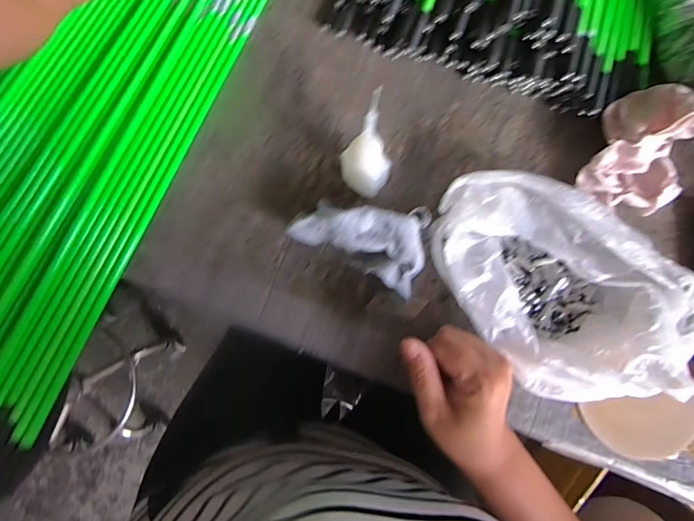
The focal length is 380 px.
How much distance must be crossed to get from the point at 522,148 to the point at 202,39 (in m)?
0.312

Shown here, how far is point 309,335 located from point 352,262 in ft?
0.244

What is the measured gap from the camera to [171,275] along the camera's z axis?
33.3cm

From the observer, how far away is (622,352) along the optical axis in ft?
0.899

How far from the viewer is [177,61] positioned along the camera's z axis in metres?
0.342

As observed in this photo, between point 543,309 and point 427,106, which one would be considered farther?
point 427,106

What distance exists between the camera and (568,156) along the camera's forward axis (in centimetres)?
32.7

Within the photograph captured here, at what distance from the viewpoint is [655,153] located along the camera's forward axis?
0.307 m

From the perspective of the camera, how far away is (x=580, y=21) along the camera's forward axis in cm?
29.8

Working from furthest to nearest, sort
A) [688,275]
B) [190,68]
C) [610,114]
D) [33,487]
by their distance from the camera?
1. [33,487]
2. [190,68]
3. [610,114]
4. [688,275]

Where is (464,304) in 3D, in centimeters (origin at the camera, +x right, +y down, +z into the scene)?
(9.4, 3.4, 29.7)

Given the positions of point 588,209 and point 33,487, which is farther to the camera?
point 33,487

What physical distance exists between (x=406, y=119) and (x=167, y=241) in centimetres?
24.0

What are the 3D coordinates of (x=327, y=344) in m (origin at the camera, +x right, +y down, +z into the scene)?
(-0.016, 0.071, 0.320)

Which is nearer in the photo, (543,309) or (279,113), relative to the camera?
(543,309)

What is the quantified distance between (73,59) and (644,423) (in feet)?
1.908

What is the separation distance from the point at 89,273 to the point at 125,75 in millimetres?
180

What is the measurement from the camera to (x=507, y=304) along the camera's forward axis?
0.287 m

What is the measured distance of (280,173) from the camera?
13.20 inches

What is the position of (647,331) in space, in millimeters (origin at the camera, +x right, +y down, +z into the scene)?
(222, 52, 271)

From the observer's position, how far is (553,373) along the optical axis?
0.944 feet

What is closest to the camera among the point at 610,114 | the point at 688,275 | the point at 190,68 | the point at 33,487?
the point at 688,275

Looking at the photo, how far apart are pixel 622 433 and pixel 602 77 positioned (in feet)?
0.976
